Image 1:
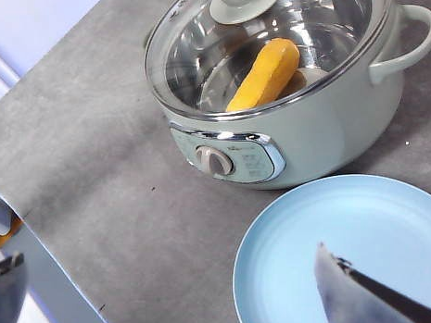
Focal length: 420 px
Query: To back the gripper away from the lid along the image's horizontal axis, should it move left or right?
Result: left
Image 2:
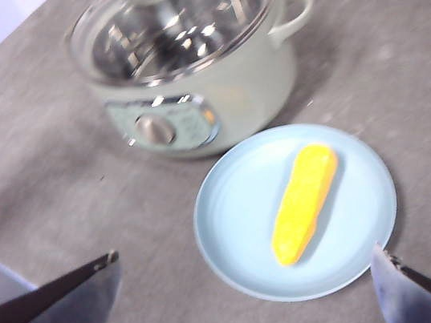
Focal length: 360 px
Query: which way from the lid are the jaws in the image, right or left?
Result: right
